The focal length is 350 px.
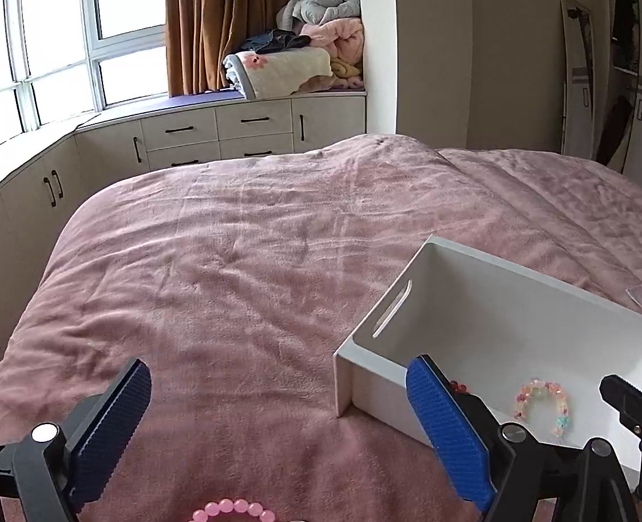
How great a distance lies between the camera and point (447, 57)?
1245mm

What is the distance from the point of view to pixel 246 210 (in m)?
0.588

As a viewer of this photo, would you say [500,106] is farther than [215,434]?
Yes

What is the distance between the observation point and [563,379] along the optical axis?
1.005ft

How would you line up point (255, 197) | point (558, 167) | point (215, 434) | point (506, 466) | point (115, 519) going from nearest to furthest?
point (506, 466) < point (115, 519) < point (215, 434) < point (255, 197) < point (558, 167)

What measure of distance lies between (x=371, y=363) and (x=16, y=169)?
4.184 feet

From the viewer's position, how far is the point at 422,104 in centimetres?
134.5

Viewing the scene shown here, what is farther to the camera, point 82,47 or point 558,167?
point 82,47

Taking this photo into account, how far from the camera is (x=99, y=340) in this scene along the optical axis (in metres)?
0.346

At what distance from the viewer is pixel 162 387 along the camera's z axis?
1.013ft

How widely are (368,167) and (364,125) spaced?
1.122 metres

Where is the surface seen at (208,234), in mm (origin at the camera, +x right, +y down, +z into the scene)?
(-173, -41, 523)

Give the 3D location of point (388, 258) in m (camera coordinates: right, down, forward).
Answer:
(0.093, -0.003, 0.482)

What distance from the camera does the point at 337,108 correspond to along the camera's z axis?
1594 mm

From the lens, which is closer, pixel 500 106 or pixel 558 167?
pixel 558 167

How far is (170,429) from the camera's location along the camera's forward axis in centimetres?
27.1

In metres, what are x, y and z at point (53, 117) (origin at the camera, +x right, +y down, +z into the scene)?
(-1.738, -0.986, 1.690)

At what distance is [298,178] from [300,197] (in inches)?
2.87

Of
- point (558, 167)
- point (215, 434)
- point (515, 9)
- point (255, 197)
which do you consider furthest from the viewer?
point (515, 9)

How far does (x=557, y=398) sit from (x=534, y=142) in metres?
1.905

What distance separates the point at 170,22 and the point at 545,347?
214.2 centimetres

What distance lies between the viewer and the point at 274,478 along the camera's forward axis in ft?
0.816

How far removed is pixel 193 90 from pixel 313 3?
0.841 meters
